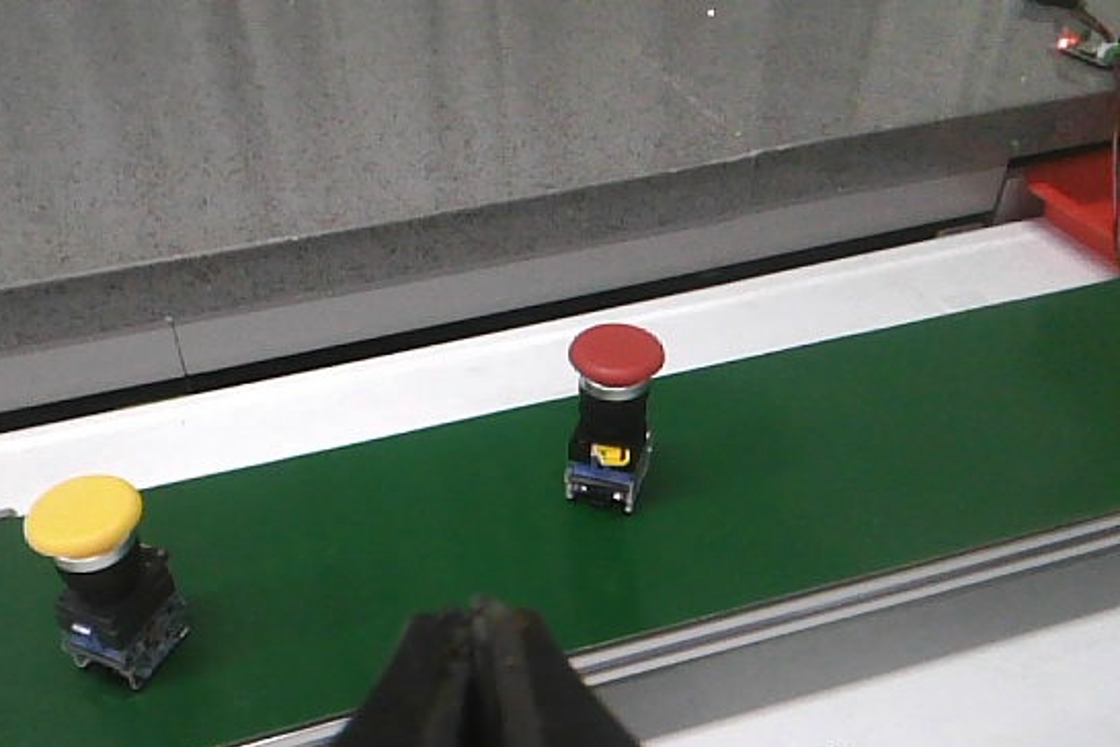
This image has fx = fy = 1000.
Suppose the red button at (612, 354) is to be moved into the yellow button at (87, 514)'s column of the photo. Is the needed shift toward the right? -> No.
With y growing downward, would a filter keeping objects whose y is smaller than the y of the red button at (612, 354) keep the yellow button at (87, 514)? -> No.
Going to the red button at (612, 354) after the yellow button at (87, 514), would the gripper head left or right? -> Right.
